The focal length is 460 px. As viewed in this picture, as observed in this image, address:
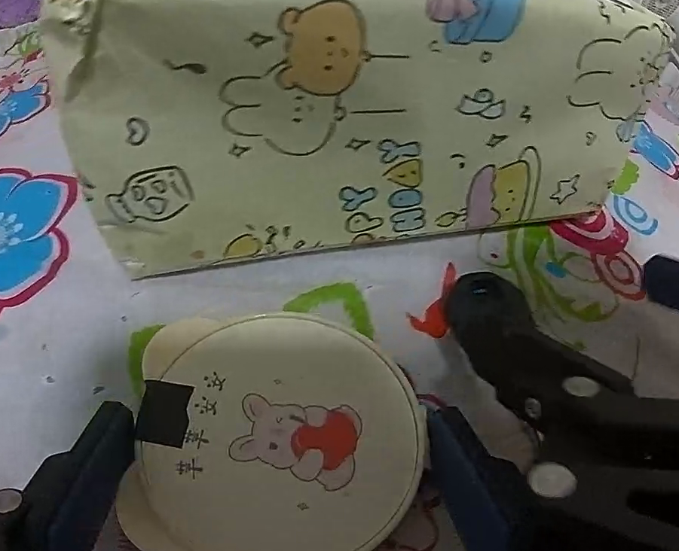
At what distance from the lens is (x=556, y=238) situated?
0.591ft

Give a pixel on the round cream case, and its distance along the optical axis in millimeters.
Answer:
[288, 446], 106 millimeters

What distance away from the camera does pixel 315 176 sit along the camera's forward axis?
126 mm

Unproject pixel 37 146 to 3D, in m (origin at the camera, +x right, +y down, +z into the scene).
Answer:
(-0.151, -0.068, 0.193)

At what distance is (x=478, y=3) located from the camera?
9.3 centimetres

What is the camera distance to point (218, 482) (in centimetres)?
9.8

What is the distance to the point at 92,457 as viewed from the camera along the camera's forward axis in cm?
8.0

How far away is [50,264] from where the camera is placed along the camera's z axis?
0.146 metres

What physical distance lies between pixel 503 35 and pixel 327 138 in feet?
0.178

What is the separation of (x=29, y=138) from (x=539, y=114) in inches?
9.26

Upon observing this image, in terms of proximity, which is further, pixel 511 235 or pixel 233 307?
pixel 511 235

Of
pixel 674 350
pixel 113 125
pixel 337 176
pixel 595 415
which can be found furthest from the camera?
pixel 674 350

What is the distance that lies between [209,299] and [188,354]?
1.13 inches

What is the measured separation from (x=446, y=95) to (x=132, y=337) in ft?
0.378

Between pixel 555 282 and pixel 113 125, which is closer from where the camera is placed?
pixel 113 125

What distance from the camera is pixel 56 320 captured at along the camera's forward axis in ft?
0.435

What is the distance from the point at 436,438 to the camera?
0.109 m

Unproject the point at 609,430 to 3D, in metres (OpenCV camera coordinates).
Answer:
(0.048, 0.026, 0.068)
